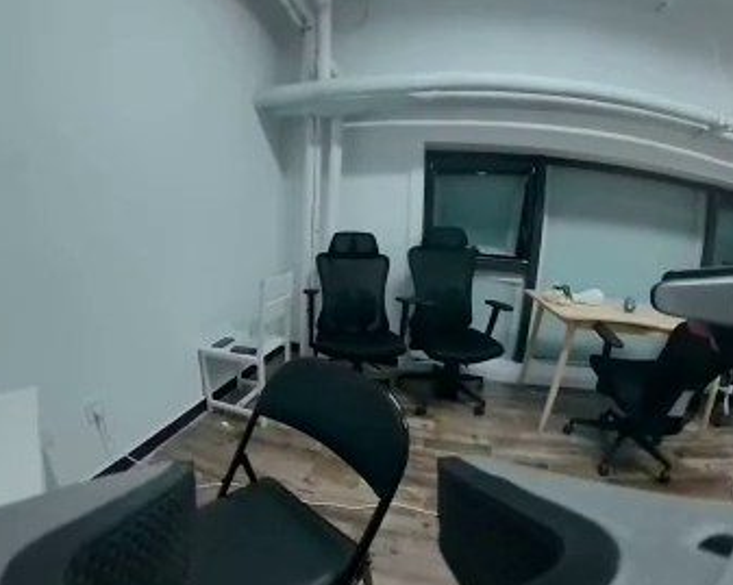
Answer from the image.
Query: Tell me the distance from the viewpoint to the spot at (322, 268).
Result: ~7.7 ft
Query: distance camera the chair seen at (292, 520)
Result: ~2.3 ft
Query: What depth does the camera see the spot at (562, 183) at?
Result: ~8.5 ft
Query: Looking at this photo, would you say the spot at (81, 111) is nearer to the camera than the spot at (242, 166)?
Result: Yes
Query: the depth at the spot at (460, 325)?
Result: ~7.9 ft
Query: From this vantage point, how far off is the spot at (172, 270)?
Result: ~4.9 ft
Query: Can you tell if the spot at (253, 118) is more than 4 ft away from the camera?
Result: Yes
